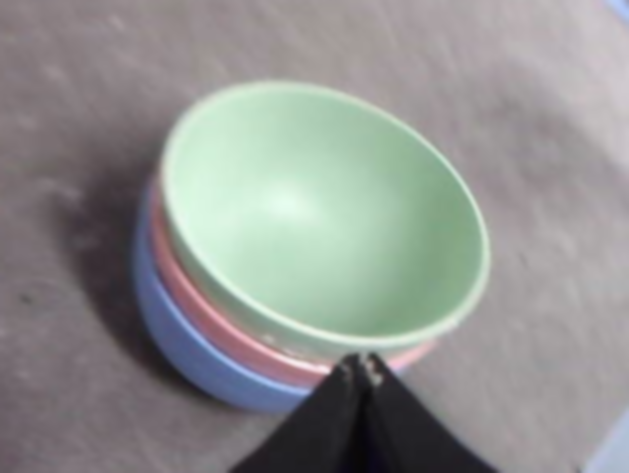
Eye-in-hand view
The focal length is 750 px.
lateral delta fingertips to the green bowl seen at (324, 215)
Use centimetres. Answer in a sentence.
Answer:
Lining my fingers up with the green bowl seen at (324, 215) takes a sideways move of 2.0cm to the left.
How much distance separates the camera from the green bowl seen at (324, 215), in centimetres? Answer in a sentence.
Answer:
The camera sees the green bowl seen at (324, 215) at a depth of 41.3cm.
